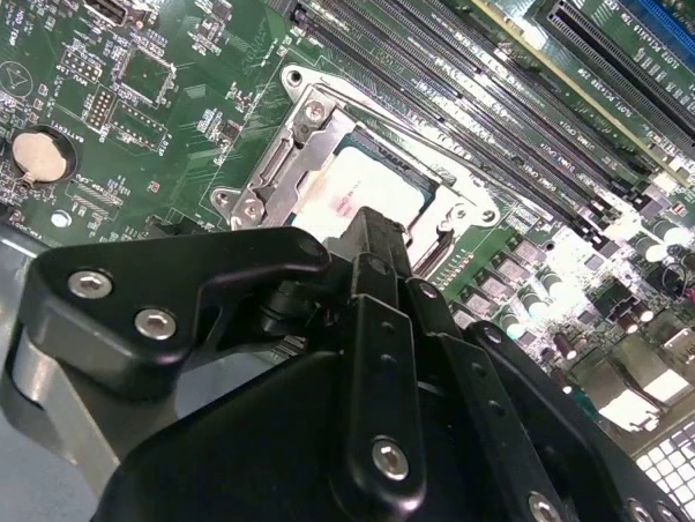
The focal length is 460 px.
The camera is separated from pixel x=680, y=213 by 19.0 cm.
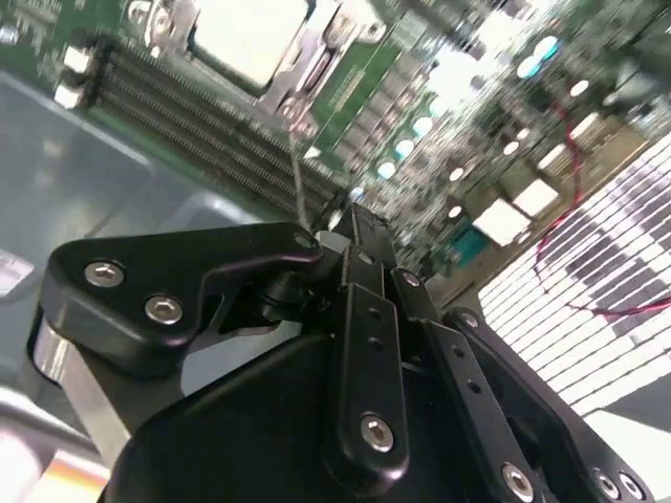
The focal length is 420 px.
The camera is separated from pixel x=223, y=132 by 22.1 cm.
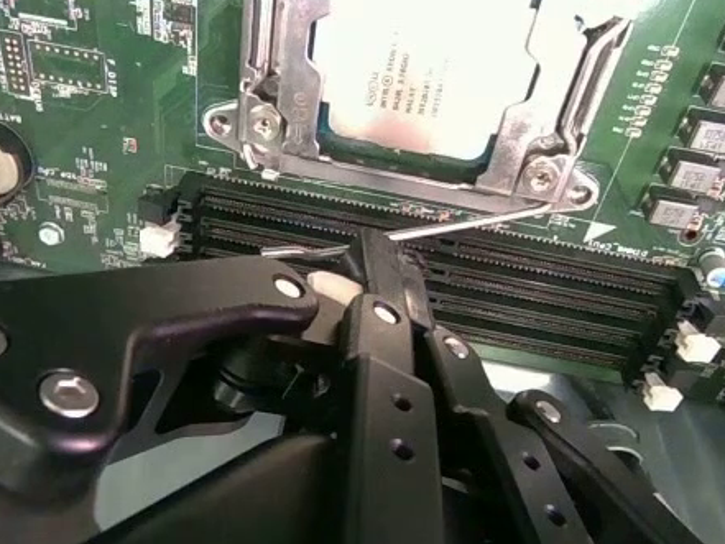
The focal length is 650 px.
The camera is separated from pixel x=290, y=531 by 7.0 cm.
